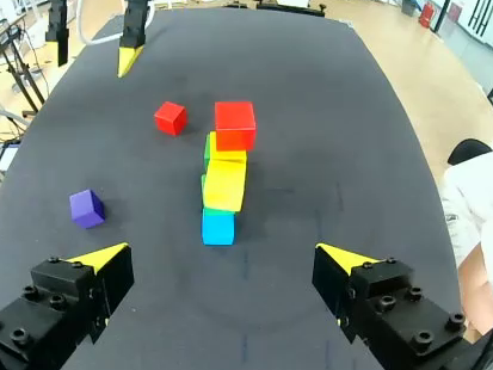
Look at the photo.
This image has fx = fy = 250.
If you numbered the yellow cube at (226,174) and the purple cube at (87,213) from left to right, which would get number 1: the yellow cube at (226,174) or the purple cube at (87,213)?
the purple cube
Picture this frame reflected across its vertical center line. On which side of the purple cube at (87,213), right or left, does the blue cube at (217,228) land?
left
